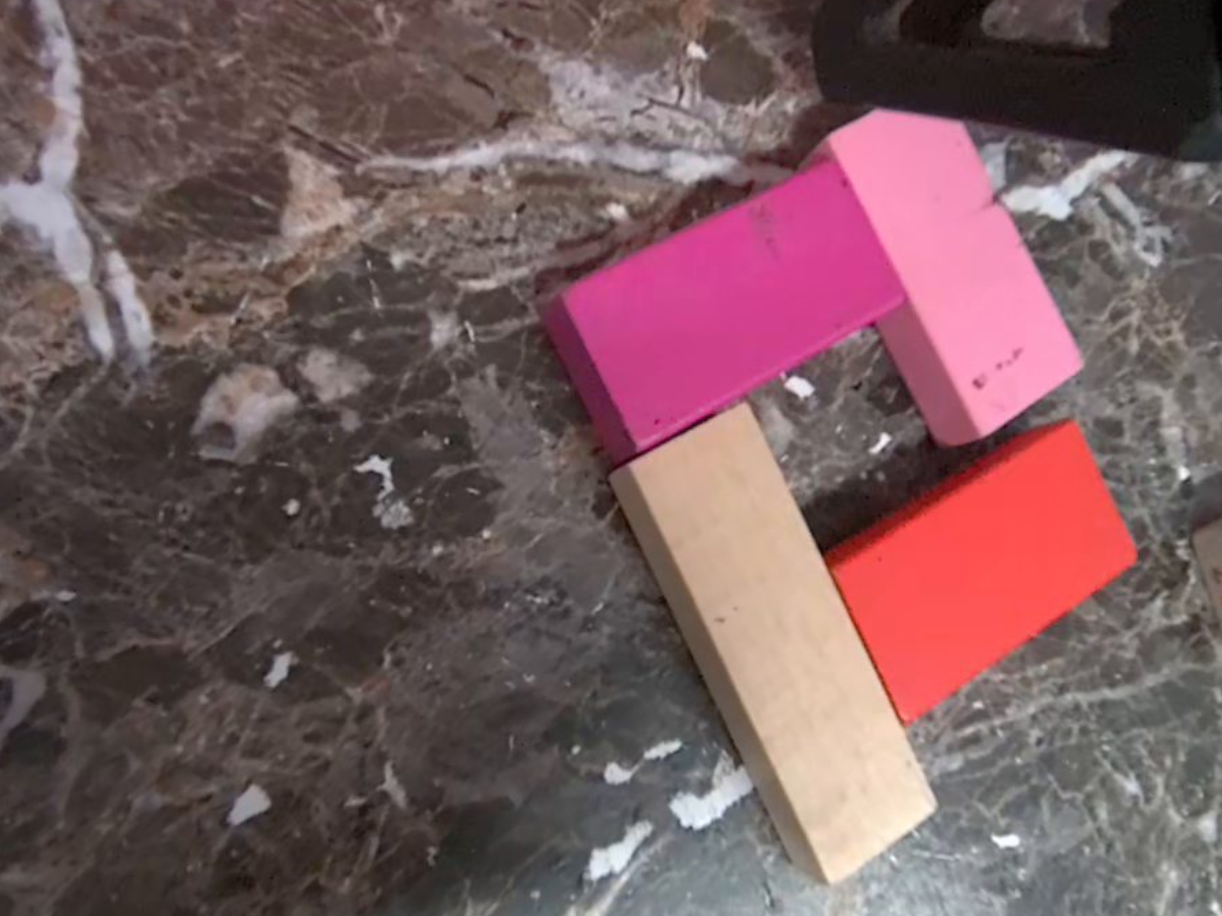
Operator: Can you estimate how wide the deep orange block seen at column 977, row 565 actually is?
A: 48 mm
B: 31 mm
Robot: B
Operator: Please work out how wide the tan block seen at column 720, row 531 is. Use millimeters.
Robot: 27 mm
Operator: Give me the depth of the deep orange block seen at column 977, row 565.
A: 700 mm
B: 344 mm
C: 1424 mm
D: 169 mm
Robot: D
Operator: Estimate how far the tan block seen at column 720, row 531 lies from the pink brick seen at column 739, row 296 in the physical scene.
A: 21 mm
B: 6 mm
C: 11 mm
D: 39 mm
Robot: D
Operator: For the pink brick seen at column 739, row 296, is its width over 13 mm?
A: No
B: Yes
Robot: B
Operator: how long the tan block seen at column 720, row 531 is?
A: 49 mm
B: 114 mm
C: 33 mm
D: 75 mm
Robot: D
